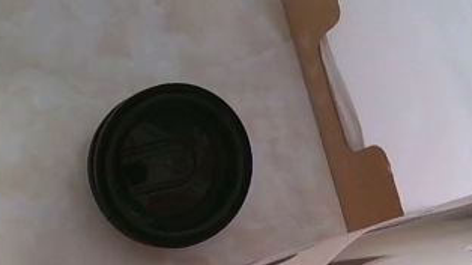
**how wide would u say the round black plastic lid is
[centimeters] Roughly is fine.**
~9 centimeters.

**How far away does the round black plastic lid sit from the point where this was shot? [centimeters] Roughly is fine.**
~34 centimeters.

